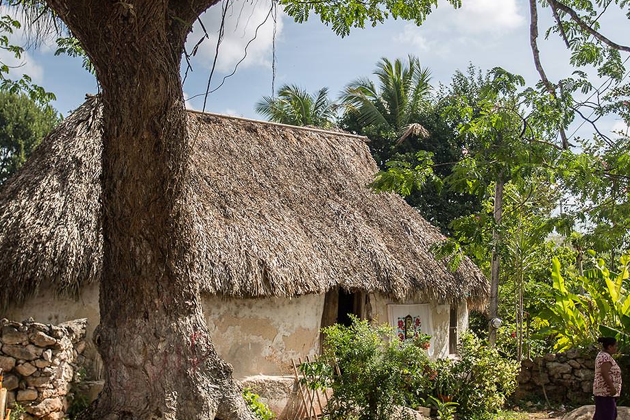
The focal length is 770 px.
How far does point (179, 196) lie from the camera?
701 cm

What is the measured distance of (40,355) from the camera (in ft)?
30.1

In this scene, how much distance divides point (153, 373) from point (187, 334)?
438mm

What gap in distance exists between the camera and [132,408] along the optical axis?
697cm

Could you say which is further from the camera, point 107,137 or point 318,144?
point 318,144

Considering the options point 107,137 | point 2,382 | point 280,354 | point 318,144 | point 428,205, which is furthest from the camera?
point 428,205

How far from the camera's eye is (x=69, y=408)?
970 centimetres

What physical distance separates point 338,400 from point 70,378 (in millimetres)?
3306

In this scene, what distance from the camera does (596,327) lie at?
47.9 ft

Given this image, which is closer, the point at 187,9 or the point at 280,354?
the point at 187,9

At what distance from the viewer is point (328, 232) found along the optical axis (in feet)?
41.2

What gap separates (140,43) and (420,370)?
5747mm

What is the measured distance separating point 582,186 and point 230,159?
22.8ft

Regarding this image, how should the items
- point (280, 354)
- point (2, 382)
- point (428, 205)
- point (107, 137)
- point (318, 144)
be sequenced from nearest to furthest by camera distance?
point (107, 137) → point (2, 382) → point (280, 354) → point (318, 144) → point (428, 205)

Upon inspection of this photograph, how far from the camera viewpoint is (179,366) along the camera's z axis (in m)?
6.98

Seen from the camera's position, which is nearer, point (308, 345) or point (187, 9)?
point (187, 9)

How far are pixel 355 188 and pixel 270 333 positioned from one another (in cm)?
395

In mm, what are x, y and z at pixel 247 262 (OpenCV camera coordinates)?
(-937, 727, 10904)

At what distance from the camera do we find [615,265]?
849 inches

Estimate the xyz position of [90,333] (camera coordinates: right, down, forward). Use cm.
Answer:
(-299, 163, 1048)

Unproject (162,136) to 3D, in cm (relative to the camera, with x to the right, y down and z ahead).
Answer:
(-136, -66, 687)

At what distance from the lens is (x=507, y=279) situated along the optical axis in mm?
16659

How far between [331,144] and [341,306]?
3.18m
